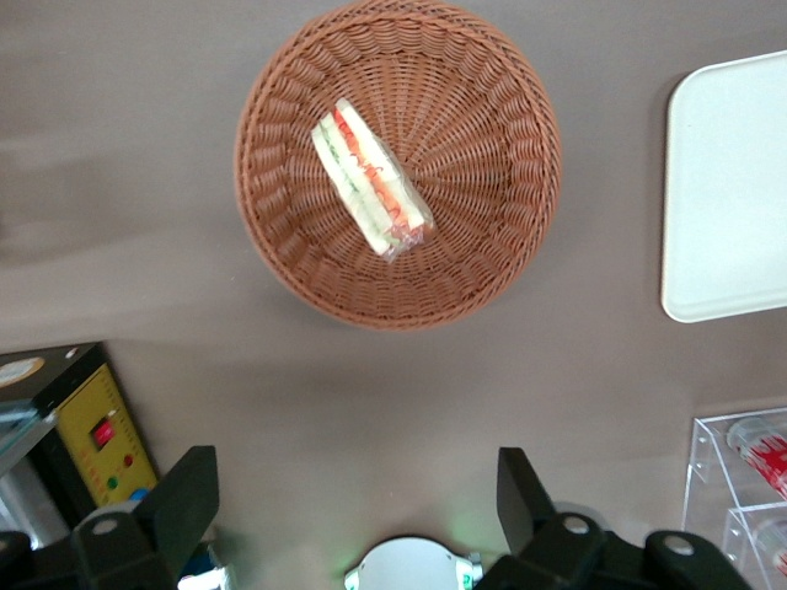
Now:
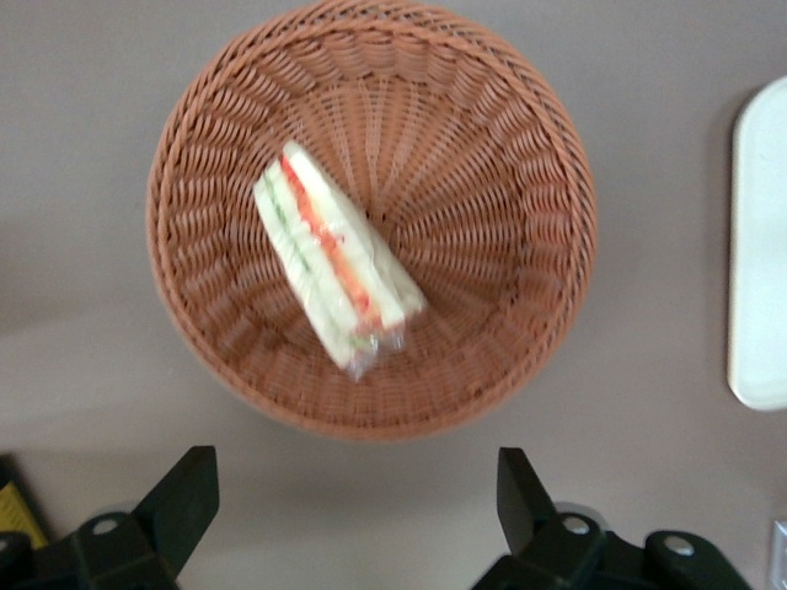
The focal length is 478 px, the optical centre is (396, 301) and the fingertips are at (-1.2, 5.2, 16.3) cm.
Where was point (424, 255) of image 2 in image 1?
[435, 190]
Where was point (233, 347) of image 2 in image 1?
[289, 253]
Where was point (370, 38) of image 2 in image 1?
[405, 25]
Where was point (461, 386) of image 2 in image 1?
[457, 290]
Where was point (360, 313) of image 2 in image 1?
[394, 218]
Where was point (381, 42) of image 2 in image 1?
[412, 28]
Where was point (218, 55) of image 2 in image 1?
[297, 33]
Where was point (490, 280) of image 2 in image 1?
[482, 212]
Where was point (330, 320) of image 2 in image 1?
[372, 222]
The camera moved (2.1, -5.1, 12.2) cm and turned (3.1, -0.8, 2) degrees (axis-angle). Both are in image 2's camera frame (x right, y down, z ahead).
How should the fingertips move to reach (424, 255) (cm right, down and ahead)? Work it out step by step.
Same point in image 1: (435, 190)
Lens distortion: small
Without the rotation = (435, 190) rotated by (-3.1, 0.8, -2) degrees = (438, 215)
Disparity in y = 215 - 255 = -40 px
Pixels from centre = 215 - 301 = -86 px
Depth = (focal length * move down - pixels from centre * move ahead) / disparity = (478 * (-5.1) - (-86) * 12.2) / (-40) = (-2437.8 - (-1049.2)) / (-40) = -1388.6 / (-40) = 34.7 cm
Right of the camera = (x - centre x) * depth / focal length = (424 - 396) * 34.7 / 478 = 2.0 cm
Down from the camera = (y - centre y) * depth / focal length = (255 - 301) * 34.7 / 478 = -3.3 cm
Offset = (right, down, depth) - fingertips = (2.0, -3.3, 34.7) - (-1.2, 5.2, 16.3) = (3.2, -8.5, 18.4) cm
Would the fingertips close on that exact spot? no
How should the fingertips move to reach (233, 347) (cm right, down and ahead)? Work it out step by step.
Same point in image 1: (289, 253)
Lens distortion: small
Without the rotation = (289, 253) rotated by (-3.1, 0.8, -2) degrees = (295, 283)
Disparity in y = 283 - 347 = -64 px
Pixels from centre = 283 - 301 = -18 px
Depth = (focal length * move down - pixels from centre * move ahead) / disparity = (478 * (-5.1) - (-18) * 12.2) / (-64) = (-2437.8 - (-219.6)) / (-64) = -2218.2 / (-64) = 34.7 cm
Right of the camera = (x - centre x) * depth / focal length = (233 - 396) * 34.7 / 478 = -11.8 cm
Down from the camera = (y - centre y) * depth / focal length = (347 - 301) * 34.7 / 478 = 3.3 cm
Offset = (right, down, depth) - fingertips = (-11.8, 3.3, 34.7) - (-1.2, 5.2, 16.3) = (-10.6, -1.9, 18.4) cm
Would the fingertips close on that exact spot? no
